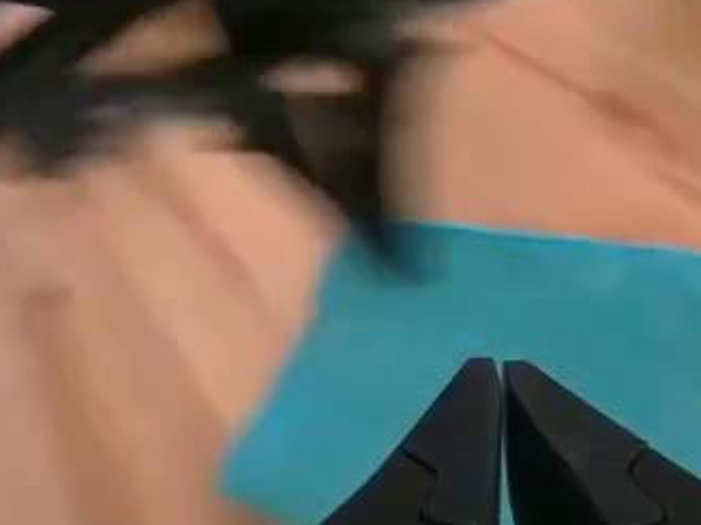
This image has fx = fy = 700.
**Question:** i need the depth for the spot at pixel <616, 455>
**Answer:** I'd say 7.0 centimetres.

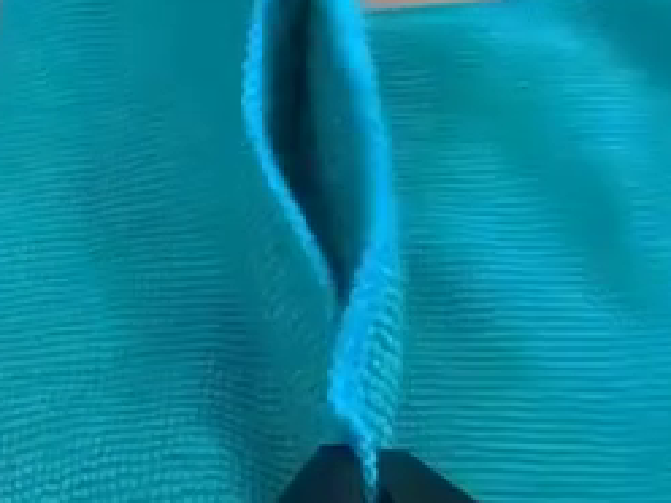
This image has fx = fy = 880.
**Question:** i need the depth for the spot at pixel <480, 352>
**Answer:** I'd say 15.5 centimetres.

